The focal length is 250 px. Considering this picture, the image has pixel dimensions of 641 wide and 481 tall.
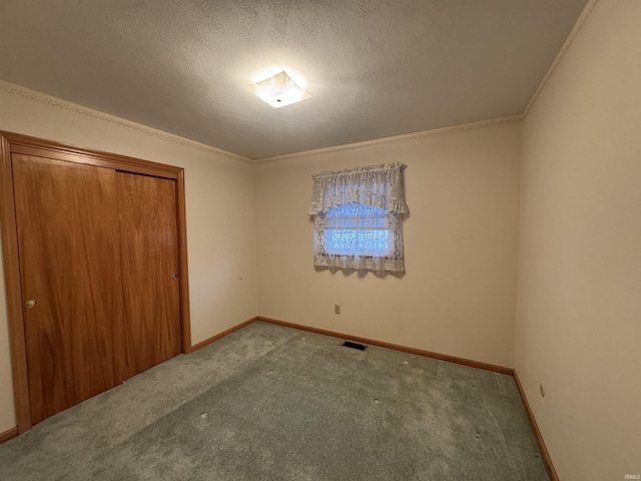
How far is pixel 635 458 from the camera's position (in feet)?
2.68

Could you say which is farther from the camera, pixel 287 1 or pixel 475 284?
pixel 475 284

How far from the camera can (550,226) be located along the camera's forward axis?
1.58m

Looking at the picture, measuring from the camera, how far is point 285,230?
3658 mm

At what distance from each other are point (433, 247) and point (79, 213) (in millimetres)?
3308

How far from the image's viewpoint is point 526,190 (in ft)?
7.00

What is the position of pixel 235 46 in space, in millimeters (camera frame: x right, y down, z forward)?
(-474, -1085, 1408)

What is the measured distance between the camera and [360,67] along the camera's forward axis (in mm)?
1607

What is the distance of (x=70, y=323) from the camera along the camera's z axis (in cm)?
206

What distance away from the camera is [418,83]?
1782 mm

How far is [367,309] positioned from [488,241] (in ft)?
4.97

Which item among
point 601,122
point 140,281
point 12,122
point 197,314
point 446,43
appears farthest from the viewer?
point 197,314

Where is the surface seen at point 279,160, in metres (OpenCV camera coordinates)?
(-0.59, -1.15, 3.64)

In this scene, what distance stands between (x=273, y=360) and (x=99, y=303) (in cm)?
172

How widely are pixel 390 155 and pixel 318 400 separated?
2.58 metres

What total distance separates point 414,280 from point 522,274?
0.96 meters

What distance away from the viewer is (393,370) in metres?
2.54

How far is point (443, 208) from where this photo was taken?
2.67 m

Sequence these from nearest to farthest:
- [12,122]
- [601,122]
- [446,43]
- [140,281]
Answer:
[601,122], [446,43], [12,122], [140,281]

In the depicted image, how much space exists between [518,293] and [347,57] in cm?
246

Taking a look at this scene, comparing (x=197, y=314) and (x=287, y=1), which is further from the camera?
(x=197, y=314)

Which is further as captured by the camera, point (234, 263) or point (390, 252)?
point (234, 263)

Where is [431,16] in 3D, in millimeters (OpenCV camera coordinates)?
(534, -1081, 1214)
